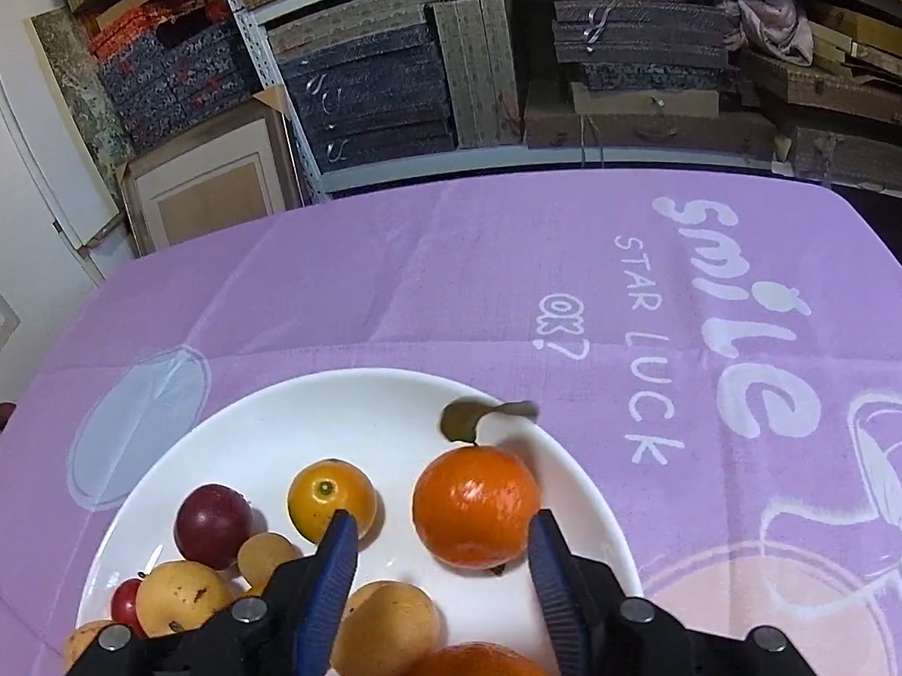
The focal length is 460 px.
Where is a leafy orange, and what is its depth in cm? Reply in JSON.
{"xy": [476, 508], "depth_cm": 15.3}
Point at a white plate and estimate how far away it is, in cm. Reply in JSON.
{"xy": [312, 425], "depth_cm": 22.6}
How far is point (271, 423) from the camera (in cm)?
22.7
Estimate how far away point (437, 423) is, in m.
0.204
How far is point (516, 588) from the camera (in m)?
0.169
